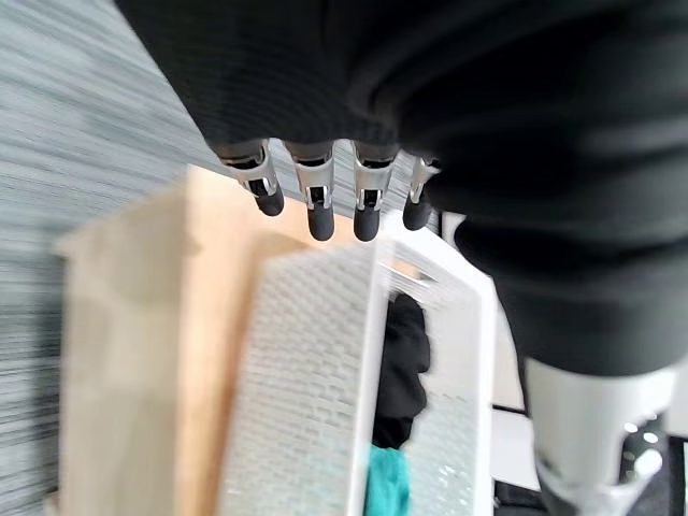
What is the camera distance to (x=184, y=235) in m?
0.28

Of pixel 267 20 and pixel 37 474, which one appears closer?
pixel 267 20

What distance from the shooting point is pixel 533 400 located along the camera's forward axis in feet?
0.24

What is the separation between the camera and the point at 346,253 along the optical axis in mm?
237

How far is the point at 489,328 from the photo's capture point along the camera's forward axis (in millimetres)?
382

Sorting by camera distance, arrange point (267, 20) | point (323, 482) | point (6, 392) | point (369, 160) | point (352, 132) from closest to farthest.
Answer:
point (267, 20)
point (352, 132)
point (369, 160)
point (323, 482)
point (6, 392)

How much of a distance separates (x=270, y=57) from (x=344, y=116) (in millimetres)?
20

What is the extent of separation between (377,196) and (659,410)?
11.3 cm

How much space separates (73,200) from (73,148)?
73 millimetres

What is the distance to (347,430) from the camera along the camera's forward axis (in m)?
0.21

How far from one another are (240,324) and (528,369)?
0.831ft

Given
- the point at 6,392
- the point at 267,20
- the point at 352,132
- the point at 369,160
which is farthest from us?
the point at 6,392

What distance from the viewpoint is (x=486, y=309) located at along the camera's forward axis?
0.38 m

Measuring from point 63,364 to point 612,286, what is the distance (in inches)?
23.97

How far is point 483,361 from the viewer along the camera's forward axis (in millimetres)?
375

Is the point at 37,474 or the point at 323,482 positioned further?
the point at 37,474

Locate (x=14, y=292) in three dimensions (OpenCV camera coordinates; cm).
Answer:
(-42.2, 1.9, 41.9)

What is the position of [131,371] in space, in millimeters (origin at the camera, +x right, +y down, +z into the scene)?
(-217, 93, 334)

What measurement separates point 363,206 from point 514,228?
10.1 cm

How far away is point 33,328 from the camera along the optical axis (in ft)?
1.43

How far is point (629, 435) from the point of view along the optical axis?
0.207 feet

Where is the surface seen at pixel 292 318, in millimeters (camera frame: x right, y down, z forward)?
(-44, 31, 253)

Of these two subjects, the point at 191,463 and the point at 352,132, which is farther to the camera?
the point at 191,463
